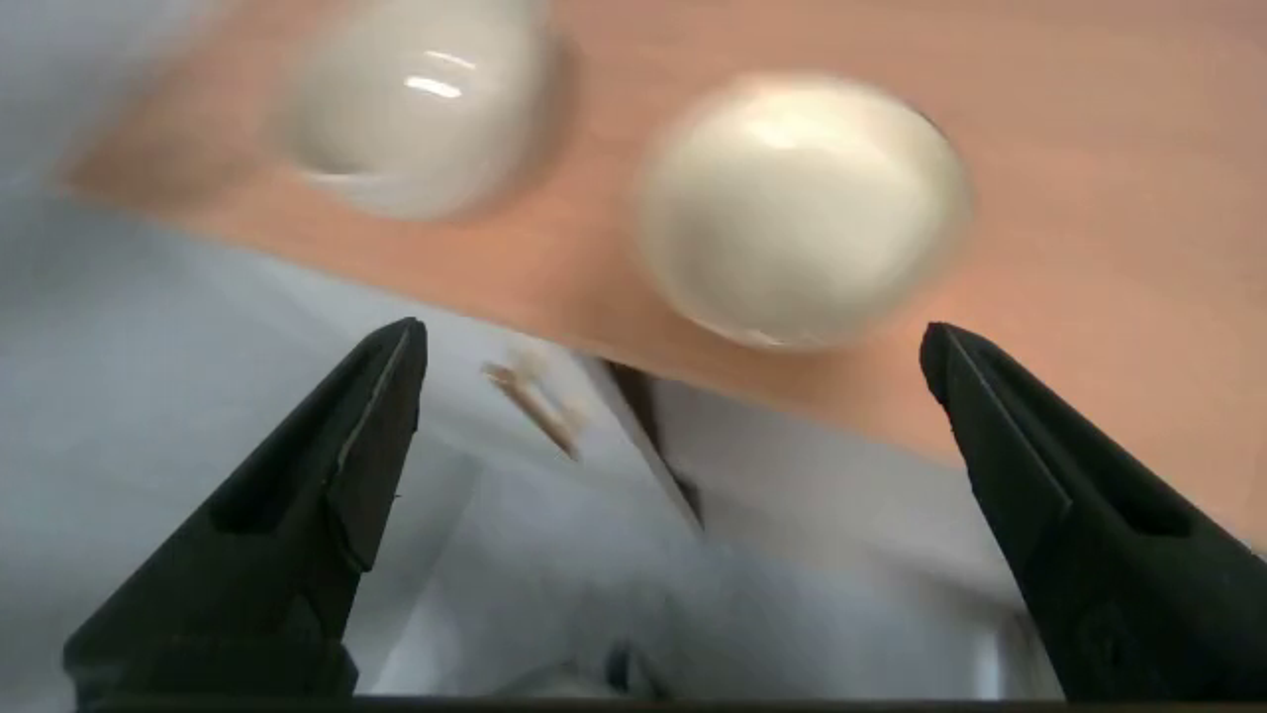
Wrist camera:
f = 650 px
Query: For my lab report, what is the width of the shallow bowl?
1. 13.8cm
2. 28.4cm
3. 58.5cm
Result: 1
